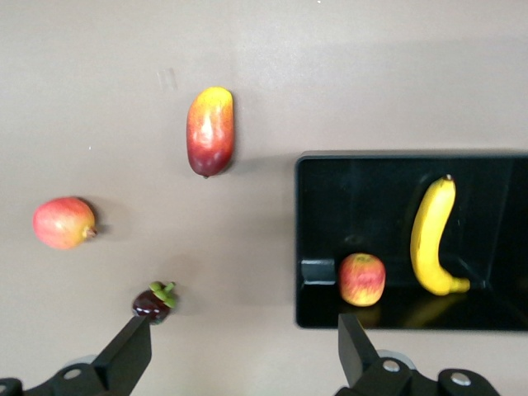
Judging by the image, how wide do you think the apple is? Tell me briefly.
Answer: About 7cm.
Judging by the image, how wide do you think the oval red-and-yellow fruit at <209, 132> is? Tell me briefly.
Answer: About 6cm.
How far from the camera would you say the box is? Tell me briefly.
Answer: It's about 42cm away.
Distance of the pinkish-red round fruit at <63, 223> from the lens? Tell me briefly.
Answer: Around 46cm.
How far away from the viewer does the banana sit? Tell me briefly.
Answer: Approximately 45cm.
